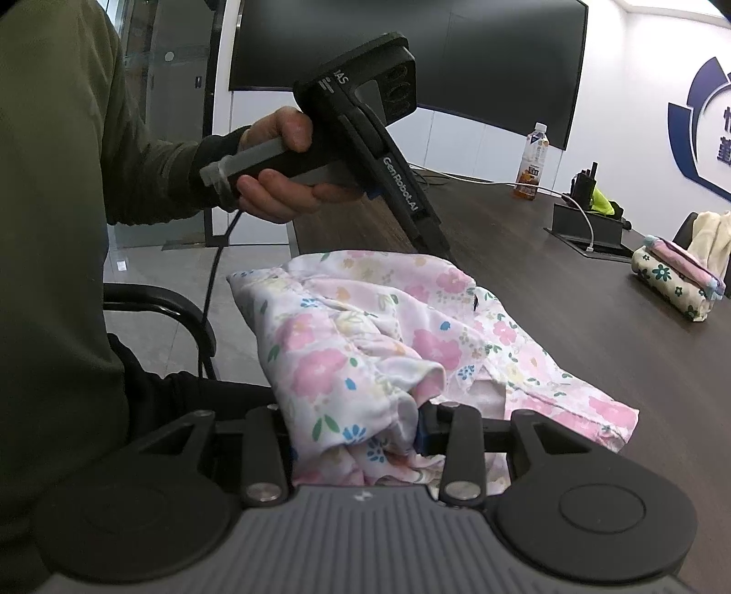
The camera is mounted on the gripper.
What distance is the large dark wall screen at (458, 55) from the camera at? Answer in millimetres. 1652 millimetres
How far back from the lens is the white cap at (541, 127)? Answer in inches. 28.4 inches
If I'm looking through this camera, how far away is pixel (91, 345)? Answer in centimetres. 17.7 centimetres
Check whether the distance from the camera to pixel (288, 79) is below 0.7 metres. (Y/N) N
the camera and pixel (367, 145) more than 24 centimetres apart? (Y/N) N
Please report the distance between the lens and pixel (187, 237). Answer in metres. 1.994 metres
